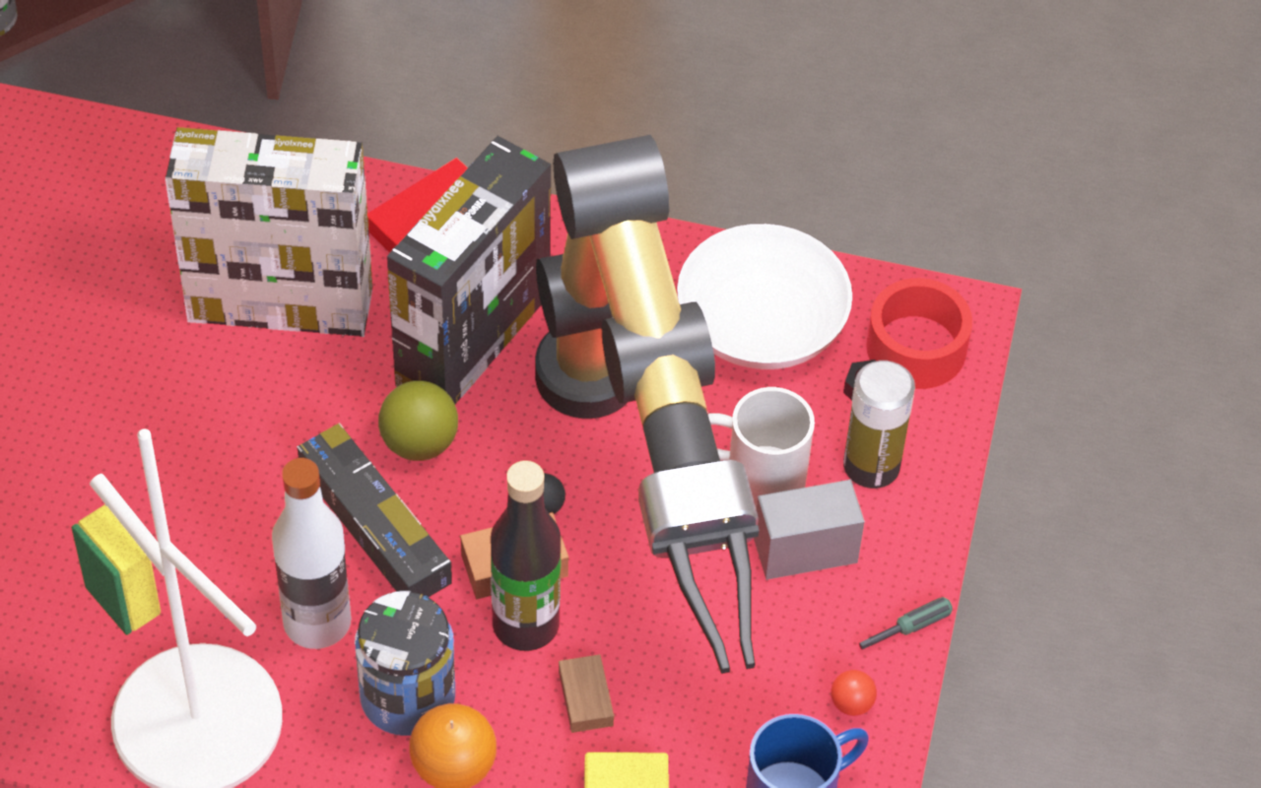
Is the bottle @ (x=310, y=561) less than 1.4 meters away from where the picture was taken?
No.
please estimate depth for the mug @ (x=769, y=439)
The depth is 2.72 meters.
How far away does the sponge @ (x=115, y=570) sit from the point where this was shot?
2.37 meters or so.
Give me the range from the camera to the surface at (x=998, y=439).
The surface at (x=998, y=439) sits about 3.50 meters away.
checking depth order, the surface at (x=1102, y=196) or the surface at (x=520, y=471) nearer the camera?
The surface at (x=520, y=471) is closer.
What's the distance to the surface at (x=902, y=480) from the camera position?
I'd say 2.72 meters.
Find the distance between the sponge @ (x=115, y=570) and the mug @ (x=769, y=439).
It comes to 0.65 meters.
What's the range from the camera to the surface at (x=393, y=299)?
Looks like 2.65 meters.
